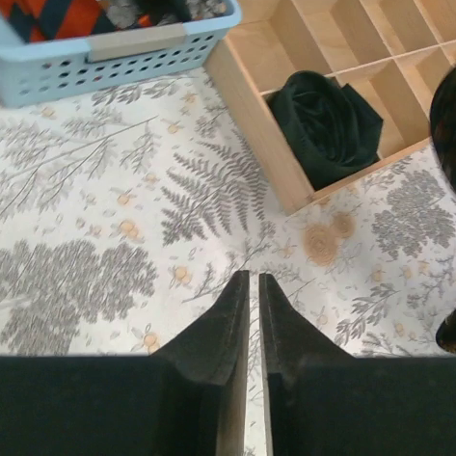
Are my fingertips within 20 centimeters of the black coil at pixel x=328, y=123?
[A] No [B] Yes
[A]
